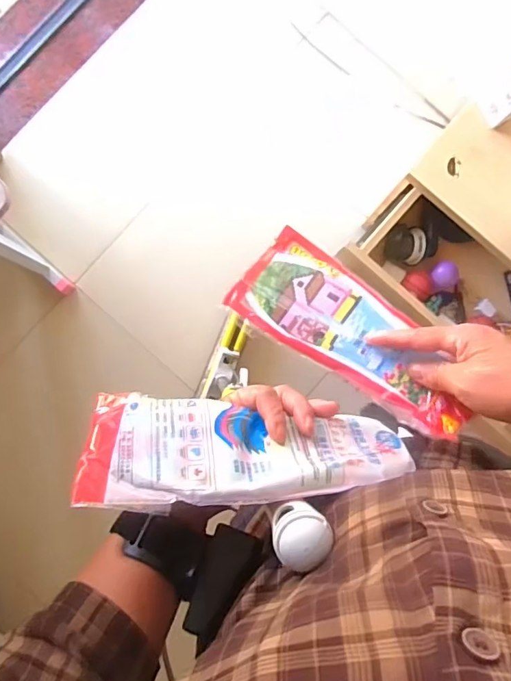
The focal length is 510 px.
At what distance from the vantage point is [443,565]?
20.6cm

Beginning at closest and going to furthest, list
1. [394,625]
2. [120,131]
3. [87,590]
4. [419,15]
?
1. [394,625]
2. [87,590]
3. [419,15]
4. [120,131]

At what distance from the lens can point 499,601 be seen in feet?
0.64

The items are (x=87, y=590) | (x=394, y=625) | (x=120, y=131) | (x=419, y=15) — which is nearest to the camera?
(x=394, y=625)

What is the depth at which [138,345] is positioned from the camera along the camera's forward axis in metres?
1.29

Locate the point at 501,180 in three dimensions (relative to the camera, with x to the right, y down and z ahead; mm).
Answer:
(416, -271, 870)

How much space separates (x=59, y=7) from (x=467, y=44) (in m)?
1.03

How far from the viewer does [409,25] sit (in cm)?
119.6

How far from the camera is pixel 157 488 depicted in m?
0.31

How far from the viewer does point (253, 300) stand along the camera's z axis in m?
0.45

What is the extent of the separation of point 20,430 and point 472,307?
1.35 metres

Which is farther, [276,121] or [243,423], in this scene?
[276,121]

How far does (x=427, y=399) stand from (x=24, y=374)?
128.0cm

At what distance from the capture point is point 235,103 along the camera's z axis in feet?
4.33

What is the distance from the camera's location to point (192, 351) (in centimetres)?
129.3

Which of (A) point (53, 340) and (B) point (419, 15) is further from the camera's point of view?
(A) point (53, 340)

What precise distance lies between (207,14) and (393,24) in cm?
47.1

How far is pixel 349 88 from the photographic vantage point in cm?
126.2

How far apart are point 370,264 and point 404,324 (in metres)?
0.52

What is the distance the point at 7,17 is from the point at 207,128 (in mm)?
637

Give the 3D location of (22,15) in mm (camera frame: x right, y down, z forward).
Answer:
(-614, -858, 1359)

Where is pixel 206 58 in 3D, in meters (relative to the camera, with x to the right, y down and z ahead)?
(-0.127, -0.733, 1.338)

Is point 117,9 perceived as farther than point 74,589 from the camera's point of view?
Yes
